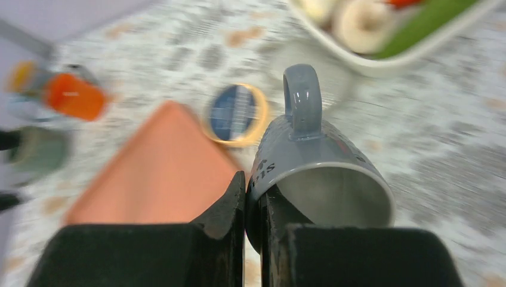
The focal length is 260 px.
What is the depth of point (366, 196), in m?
0.138
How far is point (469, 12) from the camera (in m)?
0.272
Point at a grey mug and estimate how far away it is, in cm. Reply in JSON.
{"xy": [327, 179], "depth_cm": 15.6}
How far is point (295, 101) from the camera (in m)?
0.115
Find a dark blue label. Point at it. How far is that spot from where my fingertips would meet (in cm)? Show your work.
Where the fingertips would meet: pixel (254, 178), depth ≈ 14.9 cm
Dark blue label: pixel (233, 116), depth ≈ 40.8 cm
Forward = object depth - fingertip depth = 40.8 - 14.9 = 25.9 cm
Right of the fingertips ≈ -3.5 cm
Down from the fingertips ≈ -6.6 cm
Distance = sqrt(forward^2 + right^2 + down^2) = sqrt(25.9^2 + (-3.5)^2 + (-6.6)^2) = 27.0 cm
